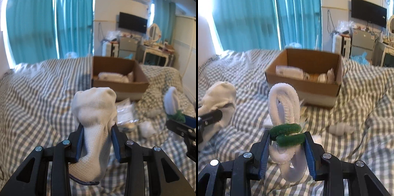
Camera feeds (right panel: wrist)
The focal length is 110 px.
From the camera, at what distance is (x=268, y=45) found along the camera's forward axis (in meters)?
1.91

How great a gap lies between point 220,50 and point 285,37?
1.59 m

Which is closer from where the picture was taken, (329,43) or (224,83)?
(224,83)

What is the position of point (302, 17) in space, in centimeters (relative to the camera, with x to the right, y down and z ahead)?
(16.1, -157.0, 180.8)

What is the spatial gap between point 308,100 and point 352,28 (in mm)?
1760

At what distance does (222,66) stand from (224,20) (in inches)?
36.80

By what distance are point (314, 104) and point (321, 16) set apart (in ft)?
6.95

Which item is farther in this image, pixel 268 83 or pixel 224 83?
pixel 268 83

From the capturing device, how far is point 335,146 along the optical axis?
0.25 metres

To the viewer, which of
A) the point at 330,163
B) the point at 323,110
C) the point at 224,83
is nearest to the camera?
the point at 330,163

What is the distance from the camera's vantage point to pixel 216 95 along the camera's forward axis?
14.3cm

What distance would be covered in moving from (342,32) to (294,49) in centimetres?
155.3

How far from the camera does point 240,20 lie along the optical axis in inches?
43.50

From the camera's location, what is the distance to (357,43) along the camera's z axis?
1478 mm

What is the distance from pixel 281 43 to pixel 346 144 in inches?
96.47

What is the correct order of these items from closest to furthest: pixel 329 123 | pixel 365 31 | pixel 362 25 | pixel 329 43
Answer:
pixel 329 123
pixel 365 31
pixel 362 25
pixel 329 43

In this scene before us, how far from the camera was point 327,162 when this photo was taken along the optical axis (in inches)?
2.57

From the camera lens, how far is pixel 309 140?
0.10 metres

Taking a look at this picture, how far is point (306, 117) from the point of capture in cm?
31.0

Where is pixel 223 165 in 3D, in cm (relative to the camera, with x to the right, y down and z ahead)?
(-5.0, 4.7, 5.6)

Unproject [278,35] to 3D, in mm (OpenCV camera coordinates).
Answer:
(-353, -1327, 2133)

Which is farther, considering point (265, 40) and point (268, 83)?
point (265, 40)

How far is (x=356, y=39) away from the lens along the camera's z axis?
4.739 feet
